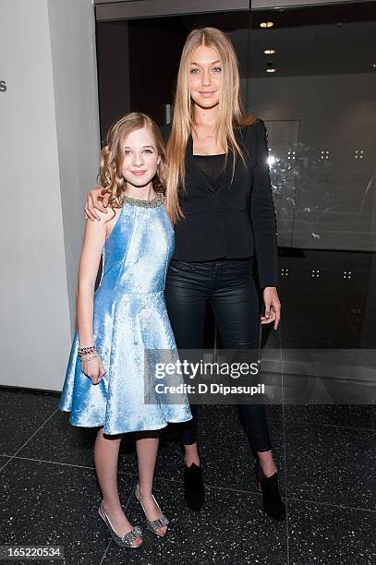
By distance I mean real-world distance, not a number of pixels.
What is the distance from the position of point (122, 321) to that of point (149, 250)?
0.85 ft

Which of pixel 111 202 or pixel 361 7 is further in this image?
pixel 361 7

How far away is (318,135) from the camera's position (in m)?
2.62

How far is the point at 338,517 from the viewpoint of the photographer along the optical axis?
1.74 meters

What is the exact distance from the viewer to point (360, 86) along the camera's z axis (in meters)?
2.47

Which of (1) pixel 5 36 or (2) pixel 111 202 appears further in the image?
(1) pixel 5 36

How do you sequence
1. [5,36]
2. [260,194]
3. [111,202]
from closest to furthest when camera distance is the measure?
[111,202] < [260,194] < [5,36]

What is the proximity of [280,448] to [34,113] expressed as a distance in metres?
2.18

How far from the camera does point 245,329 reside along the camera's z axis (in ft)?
5.61

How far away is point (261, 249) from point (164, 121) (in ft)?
4.01

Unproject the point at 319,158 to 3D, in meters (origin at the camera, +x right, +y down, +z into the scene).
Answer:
(0.83, -0.79, 2.65)

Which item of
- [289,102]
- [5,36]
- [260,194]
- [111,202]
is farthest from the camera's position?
[289,102]

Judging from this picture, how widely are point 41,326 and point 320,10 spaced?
2391 millimetres

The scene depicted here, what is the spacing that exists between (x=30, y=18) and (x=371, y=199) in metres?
2.19

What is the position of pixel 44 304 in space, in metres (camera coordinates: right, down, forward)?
(-0.85, 0.13, 2.49)

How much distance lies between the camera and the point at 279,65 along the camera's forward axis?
2467 mm

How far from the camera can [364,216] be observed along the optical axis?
2.73 m

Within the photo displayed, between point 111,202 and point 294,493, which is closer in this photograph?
point 111,202

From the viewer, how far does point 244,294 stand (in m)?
1.68

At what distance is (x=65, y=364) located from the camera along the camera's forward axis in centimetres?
258

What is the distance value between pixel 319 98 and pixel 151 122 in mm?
1600

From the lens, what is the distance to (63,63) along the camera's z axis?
2.20 meters

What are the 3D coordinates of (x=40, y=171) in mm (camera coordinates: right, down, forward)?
(-801, -603, 2266)
